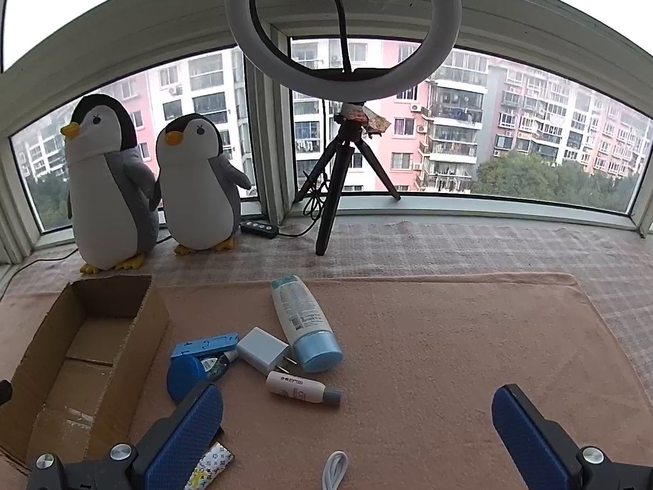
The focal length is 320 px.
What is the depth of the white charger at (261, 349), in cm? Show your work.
Physical span ≈ 3.7 cm
Opposite edges: (252, 366), (271, 334)
Span in pixels = √((271 − 252)² + (366 − 334)²) = 37 px
Depth = focal length × physical span ÷ span in pixels = 320 × 3.7 ÷ 37 = 32.0 cm
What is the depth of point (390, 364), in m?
0.315
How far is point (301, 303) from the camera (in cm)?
34.1
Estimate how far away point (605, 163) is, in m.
0.528
